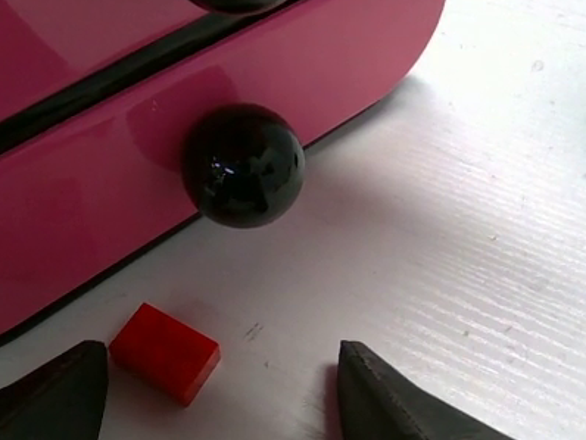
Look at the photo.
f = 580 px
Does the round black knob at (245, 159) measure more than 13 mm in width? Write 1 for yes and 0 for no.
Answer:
1
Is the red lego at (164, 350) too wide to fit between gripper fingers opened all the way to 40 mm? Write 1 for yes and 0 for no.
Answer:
0
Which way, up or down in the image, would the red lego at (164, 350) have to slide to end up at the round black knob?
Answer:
Up
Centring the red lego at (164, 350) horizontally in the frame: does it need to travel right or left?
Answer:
Right
